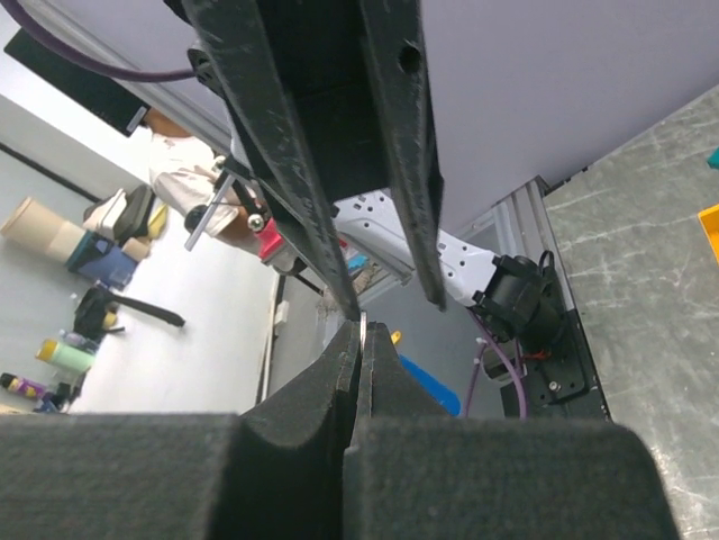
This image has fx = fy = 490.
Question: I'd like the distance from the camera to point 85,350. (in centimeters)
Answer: approx. 240.3 cm

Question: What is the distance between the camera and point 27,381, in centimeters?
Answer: approx. 226.7 cm

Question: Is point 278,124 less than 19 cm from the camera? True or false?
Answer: true

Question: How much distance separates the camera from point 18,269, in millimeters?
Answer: approx. 2543 mm

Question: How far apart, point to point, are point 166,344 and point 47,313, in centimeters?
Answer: approx. 58.9 cm

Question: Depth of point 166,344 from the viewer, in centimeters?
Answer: approx. 262.2 cm

